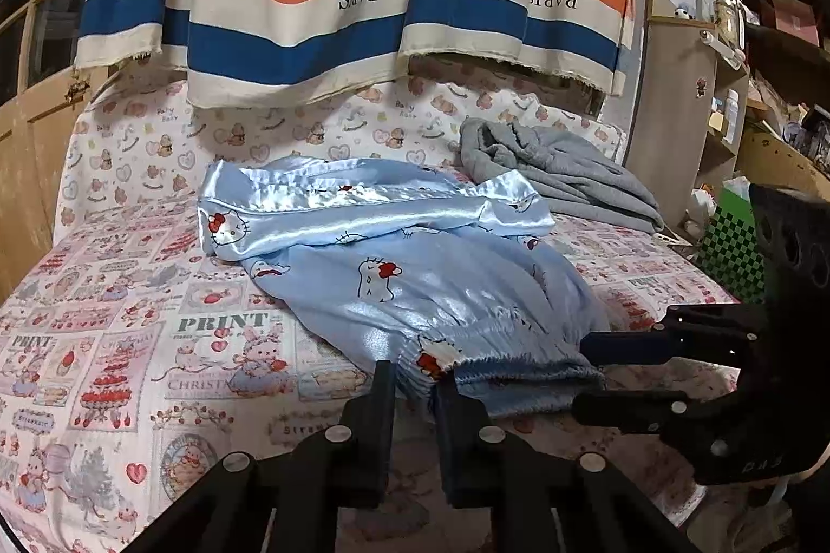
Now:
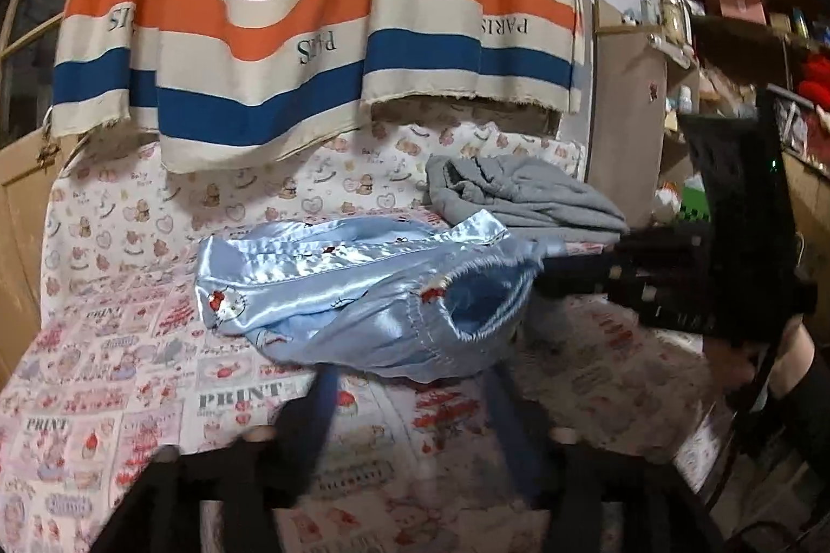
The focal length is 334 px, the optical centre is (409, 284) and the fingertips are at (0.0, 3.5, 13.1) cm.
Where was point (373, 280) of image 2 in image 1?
[386, 218]
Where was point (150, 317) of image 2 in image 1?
[154, 243]
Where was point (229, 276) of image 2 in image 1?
[235, 201]
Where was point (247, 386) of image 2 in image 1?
[232, 313]
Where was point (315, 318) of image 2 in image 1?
[317, 251]
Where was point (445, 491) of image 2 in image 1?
[424, 457]
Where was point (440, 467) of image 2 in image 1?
[423, 428]
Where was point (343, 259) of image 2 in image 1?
[358, 197]
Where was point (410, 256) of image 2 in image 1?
[430, 201]
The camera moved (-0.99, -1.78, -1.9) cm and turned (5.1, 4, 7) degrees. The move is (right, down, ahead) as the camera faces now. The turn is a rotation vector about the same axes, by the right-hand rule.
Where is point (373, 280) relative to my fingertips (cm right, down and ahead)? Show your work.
Match in image 1: (386, 218)
Lens distortion: small
With the camera's turn undone = (386, 218) rotated by (-5.1, -4, -7) degrees = (357, 253)
Parallax in y = 253 − 280 = -27 px
Pixels from centre = 253 − 284 = -31 px
Depth = (focal length × move down − pixels from centre × move ahead) / parallax = (334 × (-1.78) − (-31) × (-1.9)) / (-27) = (-594.52 − 58.9) / (-27) = -653.42 / (-27) = 24.2 cm
Right of the camera = (x − centre x) × depth / focal length = (373 − 409) × 24.2 / 334 = -2.6 cm
Down from the camera = (y − centre y) × depth / focal length = (280 − 284) × 24.2 / 334 = -0.3 cm
From the fingertips = (right, down, depth) − fingertips = (-2.6, -0.3, 24.2) − (0.0, 3.5, 13.1) = (-2.6, -3.8, 11.1) cm
Between the fingers? no
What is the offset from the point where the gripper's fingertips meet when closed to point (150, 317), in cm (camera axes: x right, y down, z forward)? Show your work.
Match in image 1: (154, 243)
Lens distortion: noticeable, but triangulation still works here
With the camera's turn undone = (154, 243) rotated by (-5.1, -4, -7) degrees = (114, 306)
Parallax in x = 114 − 150 = -36 px
Pixels from centre = 114 − 409 = -295 px
Depth = (focal length × move right − pixels from centre × move ahead) / parallax = (334 × (-0.99) − (-295) × (-1.9)) / (-36) = (-330.66 − 560.5) / (-36) = -891.16 / (-36) = 24.8 cm
Right of the camera ≈ -24.8 cm
Down from the camera ≈ 3.2 cm
From the fingertips = (right, down, depth) − fingertips = (-24.8, 3.2, 24.8) − (0.0, 3.5, 13.1) = (-24.8, -0.3, 11.7) cm
Between the fingers? no
